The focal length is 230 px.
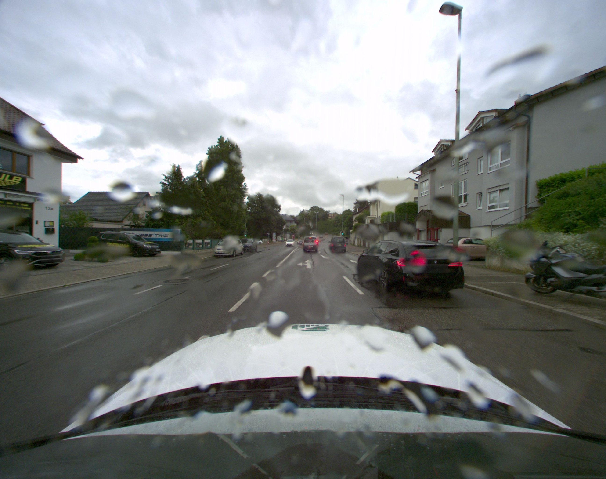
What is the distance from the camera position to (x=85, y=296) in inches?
243

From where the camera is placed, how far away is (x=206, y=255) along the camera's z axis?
20.9m

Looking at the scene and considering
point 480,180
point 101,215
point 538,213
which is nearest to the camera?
point 538,213

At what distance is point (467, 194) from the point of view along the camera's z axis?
19401 mm

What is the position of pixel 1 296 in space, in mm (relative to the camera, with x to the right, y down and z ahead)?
(-8156, 1539, 6038)

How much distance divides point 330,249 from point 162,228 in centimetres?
1822

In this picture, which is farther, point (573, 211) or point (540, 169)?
point (540, 169)

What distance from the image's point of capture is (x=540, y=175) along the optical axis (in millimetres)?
13945

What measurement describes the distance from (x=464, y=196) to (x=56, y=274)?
26.8 metres

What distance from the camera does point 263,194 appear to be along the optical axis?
256 ft

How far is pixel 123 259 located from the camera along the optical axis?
14.8m

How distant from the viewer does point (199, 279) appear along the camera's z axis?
8675 mm

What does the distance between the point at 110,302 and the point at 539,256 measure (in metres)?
10.5

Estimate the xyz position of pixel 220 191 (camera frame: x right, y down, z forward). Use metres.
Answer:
(-11.83, -6.24, 30.89)

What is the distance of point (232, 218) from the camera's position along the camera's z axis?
3036cm

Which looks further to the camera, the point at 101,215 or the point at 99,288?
the point at 101,215

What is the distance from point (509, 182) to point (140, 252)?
25.6 metres

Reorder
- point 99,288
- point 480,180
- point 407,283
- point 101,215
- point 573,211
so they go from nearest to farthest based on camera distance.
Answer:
point 407,283, point 99,288, point 573,211, point 480,180, point 101,215

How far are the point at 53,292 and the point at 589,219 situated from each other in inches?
674

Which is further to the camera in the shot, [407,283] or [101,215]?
[101,215]

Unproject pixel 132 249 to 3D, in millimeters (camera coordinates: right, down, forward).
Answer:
(-12378, 803, 16026)

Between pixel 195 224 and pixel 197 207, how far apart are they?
94.6 inches

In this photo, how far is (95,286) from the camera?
7.47 m
